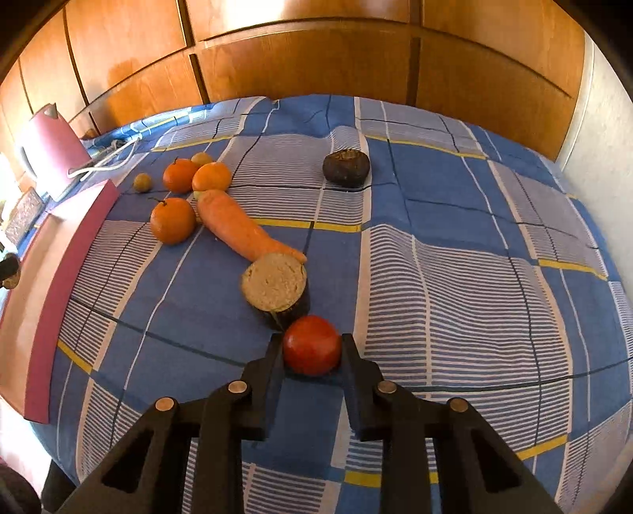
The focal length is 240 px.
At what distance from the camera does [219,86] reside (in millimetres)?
337

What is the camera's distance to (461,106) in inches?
11.60

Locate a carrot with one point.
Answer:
[241, 229]

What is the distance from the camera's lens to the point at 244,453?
3.71 inches

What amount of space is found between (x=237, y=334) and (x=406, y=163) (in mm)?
227

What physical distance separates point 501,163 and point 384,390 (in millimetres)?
335

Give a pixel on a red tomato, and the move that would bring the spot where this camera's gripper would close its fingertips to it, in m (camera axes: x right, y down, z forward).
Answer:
[312,344], offset (-0.001, -0.006, -0.023)

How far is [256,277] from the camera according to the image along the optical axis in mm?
125

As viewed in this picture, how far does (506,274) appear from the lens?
5.62 inches

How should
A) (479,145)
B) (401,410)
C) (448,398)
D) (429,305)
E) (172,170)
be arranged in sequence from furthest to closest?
(479,145) → (172,170) → (429,305) → (448,398) → (401,410)

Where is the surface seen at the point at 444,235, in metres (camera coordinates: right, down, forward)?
(0.103, -0.031, 0.166)

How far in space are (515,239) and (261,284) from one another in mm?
218

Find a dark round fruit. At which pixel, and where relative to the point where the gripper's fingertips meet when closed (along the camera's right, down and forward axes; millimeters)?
(346, 168), offset (29, -128, 63)

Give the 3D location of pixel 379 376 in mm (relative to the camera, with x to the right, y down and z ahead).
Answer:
(26, 38, 85)

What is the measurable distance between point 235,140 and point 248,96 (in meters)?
0.18

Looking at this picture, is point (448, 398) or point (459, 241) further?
point (459, 241)

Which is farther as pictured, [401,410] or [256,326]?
[256,326]

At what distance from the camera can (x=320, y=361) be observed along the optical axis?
106mm

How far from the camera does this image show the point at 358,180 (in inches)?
7.70

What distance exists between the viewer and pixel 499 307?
0.421ft

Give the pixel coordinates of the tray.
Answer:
(79, 253)
